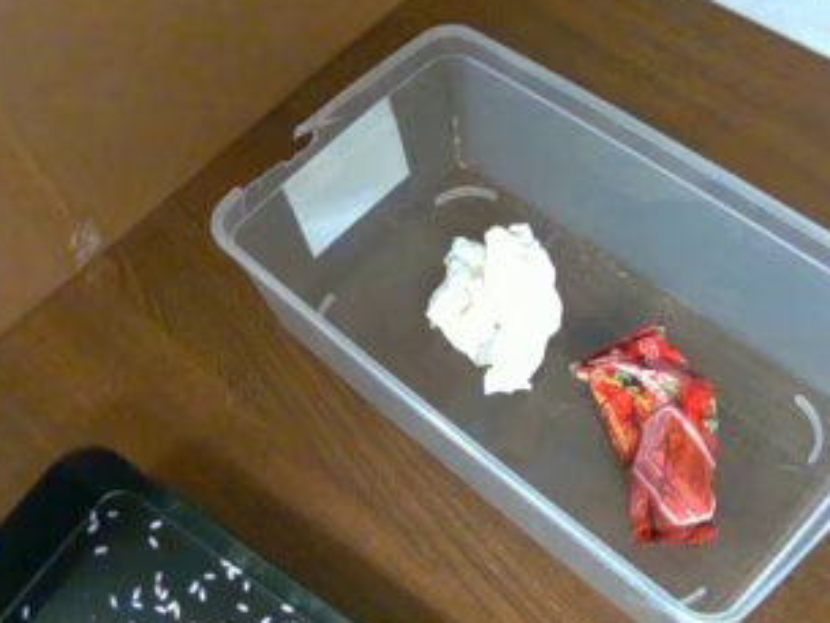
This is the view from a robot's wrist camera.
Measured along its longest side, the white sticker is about eight centimetres.
